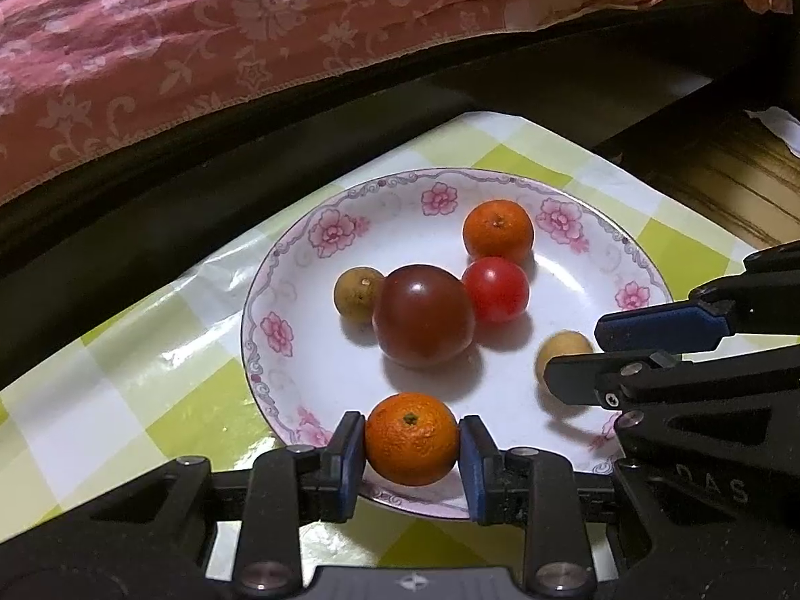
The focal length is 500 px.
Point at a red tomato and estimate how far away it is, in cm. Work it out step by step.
Location: (497, 290)
Opposite edges: (486, 257), (511, 322)
Size in the image = √((511 − 486)² + (322 − 257)²) = 70 px
Actual size ≈ 3.0 cm
Depth = focal length × actual size / size in the image = 500 × 3.0 / 70 = 21.4 cm
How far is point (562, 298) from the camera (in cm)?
23.5
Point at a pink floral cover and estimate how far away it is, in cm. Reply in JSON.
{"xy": [206, 14], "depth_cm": 20.8}
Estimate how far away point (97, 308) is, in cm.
23.4
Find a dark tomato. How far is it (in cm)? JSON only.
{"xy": [424, 315], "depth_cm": 18.9}
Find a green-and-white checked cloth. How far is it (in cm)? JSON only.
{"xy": [91, 407], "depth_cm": 19.8}
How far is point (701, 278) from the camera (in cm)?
24.8
